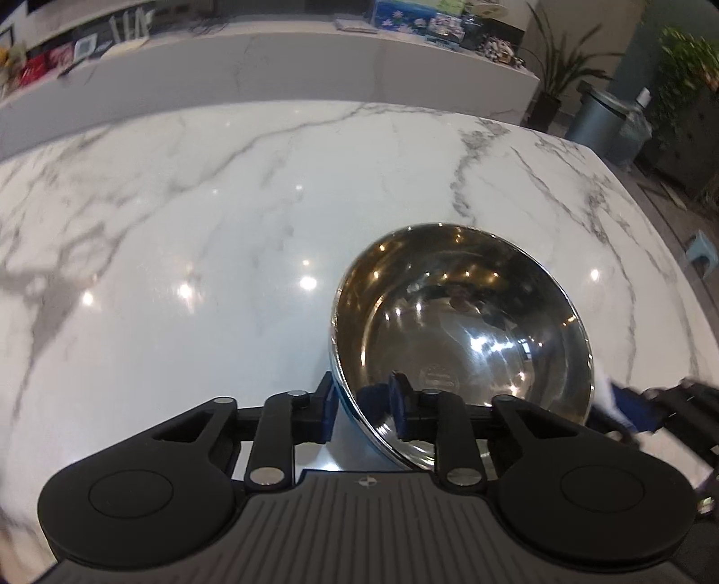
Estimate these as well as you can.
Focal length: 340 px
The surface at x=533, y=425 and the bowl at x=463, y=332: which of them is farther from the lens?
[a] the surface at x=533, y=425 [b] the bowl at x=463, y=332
b
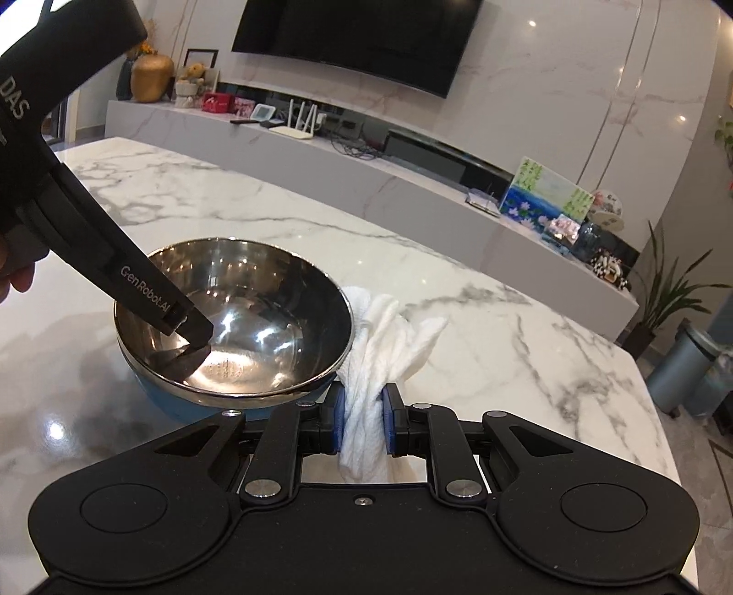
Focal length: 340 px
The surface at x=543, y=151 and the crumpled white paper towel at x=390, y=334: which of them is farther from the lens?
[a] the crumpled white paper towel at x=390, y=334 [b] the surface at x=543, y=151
b
